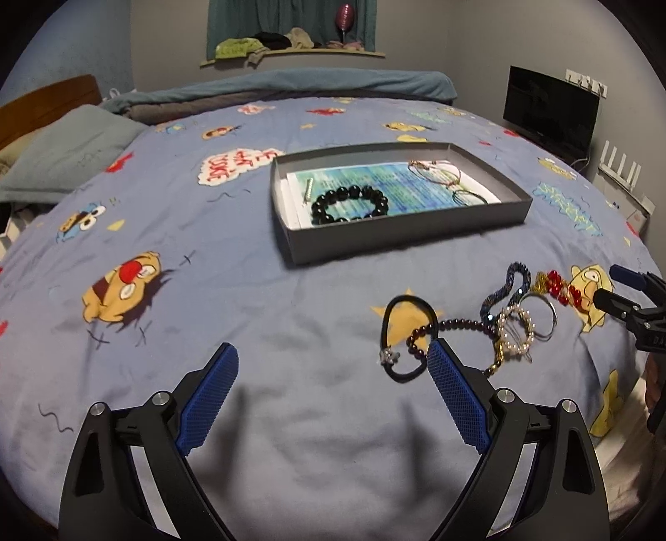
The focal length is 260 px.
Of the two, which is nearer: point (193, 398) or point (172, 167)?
point (193, 398)

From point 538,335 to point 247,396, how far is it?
0.224 m

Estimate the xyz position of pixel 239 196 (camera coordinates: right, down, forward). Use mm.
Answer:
(-120, -101, 304)

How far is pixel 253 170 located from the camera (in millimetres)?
360

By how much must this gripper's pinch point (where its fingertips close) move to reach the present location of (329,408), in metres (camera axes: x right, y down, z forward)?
(-0.002, 0.042, 0.003)

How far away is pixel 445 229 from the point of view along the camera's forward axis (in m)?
0.228

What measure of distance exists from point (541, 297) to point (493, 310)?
0.065m

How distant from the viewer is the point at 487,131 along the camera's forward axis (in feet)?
2.115

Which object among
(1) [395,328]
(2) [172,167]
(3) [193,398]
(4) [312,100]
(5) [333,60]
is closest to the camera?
(3) [193,398]

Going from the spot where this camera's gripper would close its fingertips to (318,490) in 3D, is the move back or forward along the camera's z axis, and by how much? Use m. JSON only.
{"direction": "back", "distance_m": 0.031}

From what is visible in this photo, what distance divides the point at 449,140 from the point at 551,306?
1.624 ft

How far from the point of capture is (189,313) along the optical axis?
16.9 centimetres

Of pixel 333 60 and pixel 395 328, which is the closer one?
pixel 395 328

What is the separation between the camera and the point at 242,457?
0.109 meters

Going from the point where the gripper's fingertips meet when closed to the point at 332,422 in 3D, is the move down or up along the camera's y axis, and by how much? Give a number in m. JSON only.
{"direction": "down", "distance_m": 0.049}

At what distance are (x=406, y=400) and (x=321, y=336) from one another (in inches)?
2.68

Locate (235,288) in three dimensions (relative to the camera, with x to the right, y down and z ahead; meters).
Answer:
(-0.077, 0.011, 0.192)

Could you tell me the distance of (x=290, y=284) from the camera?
0.196m

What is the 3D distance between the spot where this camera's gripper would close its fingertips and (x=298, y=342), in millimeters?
37

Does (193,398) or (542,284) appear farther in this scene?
(542,284)

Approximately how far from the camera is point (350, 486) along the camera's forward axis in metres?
0.102

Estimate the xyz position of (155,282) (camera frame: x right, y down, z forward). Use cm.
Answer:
(-16.1, 0.7, 19.3)

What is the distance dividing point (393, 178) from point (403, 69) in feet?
7.994

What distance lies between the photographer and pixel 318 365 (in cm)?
15.1

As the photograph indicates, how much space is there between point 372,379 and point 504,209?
0.230 meters

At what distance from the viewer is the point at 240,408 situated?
0.421 ft

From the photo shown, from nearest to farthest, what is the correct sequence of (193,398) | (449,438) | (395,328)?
(193,398) → (449,438) → (395,328)
